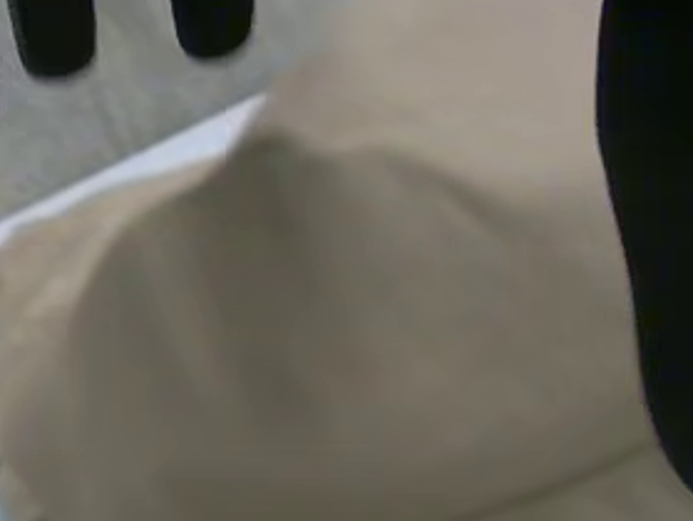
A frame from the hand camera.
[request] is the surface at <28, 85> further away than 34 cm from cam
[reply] Yes
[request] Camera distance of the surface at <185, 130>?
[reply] 74.5 cm
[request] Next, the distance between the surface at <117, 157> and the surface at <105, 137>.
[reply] 1.7 cm
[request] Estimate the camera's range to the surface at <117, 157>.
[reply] 72.1 cm
